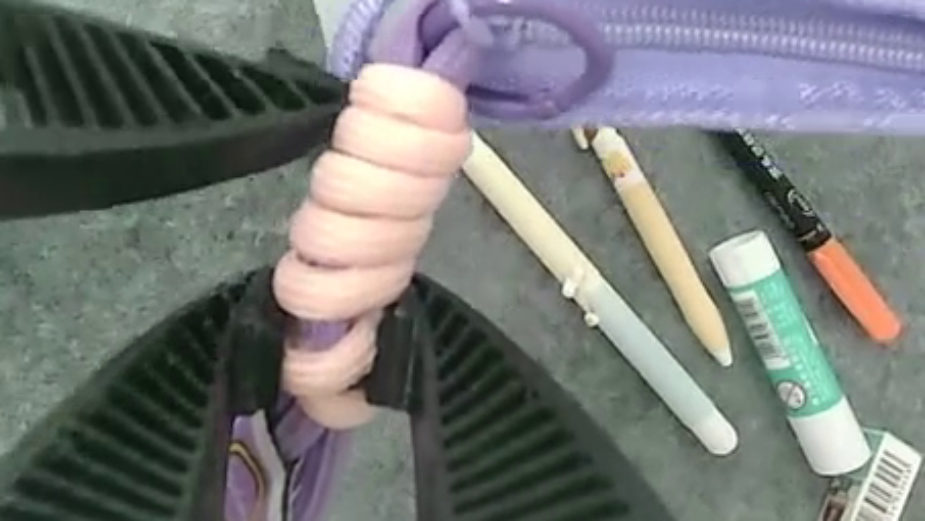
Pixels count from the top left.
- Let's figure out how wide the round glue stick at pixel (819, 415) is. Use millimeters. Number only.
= 18
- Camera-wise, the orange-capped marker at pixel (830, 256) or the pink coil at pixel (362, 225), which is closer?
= pink coil
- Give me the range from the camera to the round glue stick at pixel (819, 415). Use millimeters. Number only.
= 302
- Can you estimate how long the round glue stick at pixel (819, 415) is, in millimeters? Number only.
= 83
